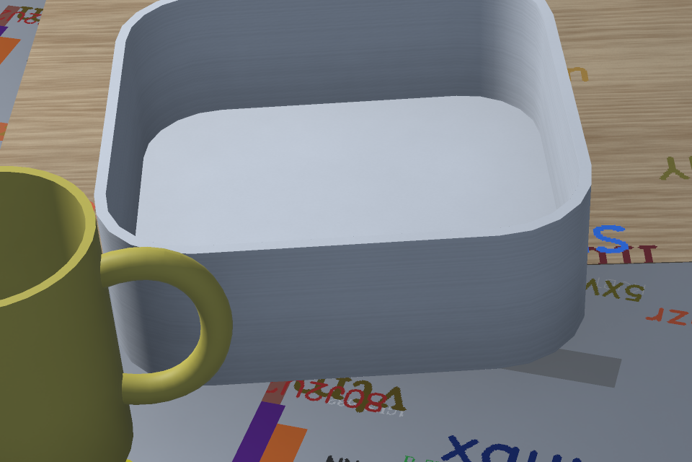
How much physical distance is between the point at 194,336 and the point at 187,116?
157 millimetres

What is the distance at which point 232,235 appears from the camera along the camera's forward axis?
24.40 inches

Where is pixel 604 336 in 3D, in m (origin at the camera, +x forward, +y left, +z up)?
(0.572, -0.088, -0.036)

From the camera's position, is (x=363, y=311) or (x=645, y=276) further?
(x=645, y=276)

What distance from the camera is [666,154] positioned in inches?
25.63

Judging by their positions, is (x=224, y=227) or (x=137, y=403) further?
(x=224, y=227)

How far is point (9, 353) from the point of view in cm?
47.6

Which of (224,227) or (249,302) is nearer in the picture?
(249,302)

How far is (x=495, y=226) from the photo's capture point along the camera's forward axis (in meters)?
0.616

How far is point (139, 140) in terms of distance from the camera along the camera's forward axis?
65.2 cm

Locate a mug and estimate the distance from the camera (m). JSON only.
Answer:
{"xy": [75, 329], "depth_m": 0.487}

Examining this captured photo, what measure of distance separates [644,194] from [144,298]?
20.2 cm

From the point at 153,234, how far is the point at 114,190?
0.052 meters

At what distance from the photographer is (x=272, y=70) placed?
2.212 ft

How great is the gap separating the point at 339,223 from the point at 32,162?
0.133 m

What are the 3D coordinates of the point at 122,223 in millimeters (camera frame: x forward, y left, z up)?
(589, 79, 3)

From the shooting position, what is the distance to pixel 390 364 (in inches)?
21.99

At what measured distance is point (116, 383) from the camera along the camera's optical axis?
1.706 feet
